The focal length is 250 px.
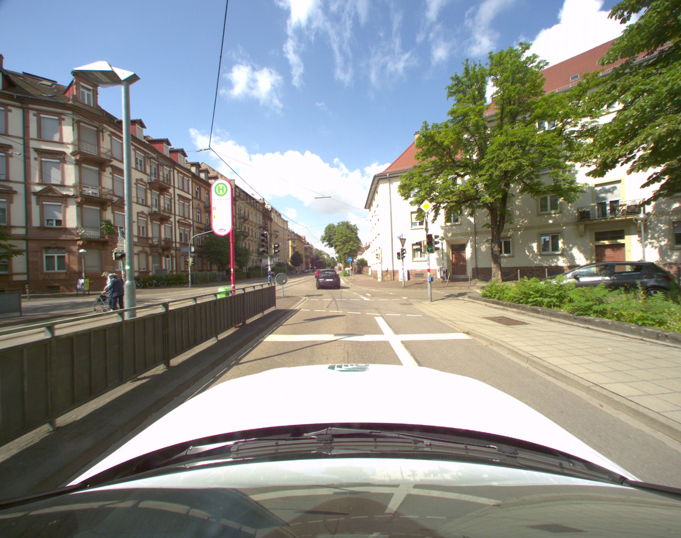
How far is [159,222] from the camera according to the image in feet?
101

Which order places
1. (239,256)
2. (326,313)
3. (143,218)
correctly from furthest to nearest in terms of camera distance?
(239,256)
(143,218)
(326,313)

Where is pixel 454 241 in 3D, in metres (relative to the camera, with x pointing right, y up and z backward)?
(9.78, 2.32, -22.77)

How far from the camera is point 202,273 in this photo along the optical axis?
32381mm

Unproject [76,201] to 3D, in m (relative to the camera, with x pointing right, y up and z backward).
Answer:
(-23.24, 5.61, -22.00)

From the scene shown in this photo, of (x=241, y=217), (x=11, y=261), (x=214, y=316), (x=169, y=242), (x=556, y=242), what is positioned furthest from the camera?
(x=241, y=217)

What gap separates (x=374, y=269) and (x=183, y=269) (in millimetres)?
26175

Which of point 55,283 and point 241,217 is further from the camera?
point 241,217

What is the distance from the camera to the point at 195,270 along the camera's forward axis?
37.8 meters

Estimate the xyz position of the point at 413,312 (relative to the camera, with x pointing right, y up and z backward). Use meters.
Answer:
(2.40, -1.55, -8.94)

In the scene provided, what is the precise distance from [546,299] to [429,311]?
3330mm

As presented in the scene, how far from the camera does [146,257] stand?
2876cm

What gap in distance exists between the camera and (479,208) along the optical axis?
21.5 m

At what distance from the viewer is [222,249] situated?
36038 mm

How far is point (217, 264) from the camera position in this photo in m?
36.6

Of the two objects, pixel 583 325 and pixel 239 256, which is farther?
pixel 239 256

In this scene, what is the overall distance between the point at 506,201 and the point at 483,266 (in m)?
6.04

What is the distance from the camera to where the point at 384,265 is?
82.2 ft

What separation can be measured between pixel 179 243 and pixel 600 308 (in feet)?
131

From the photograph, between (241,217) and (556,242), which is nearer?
(556,242)

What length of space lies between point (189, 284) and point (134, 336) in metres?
27.1

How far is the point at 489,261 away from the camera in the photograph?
21.2m

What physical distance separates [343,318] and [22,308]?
12080 mm
